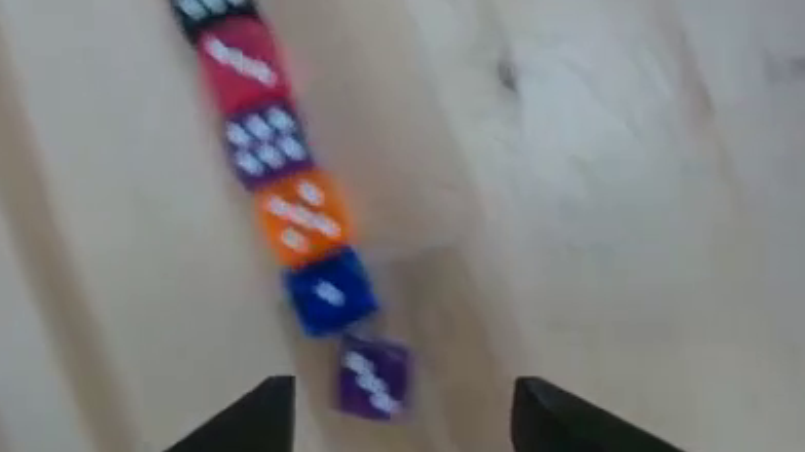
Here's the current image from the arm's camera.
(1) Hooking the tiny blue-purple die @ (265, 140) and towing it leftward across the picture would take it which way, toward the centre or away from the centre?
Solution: away from the centre
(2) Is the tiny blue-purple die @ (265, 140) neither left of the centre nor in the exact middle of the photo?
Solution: no
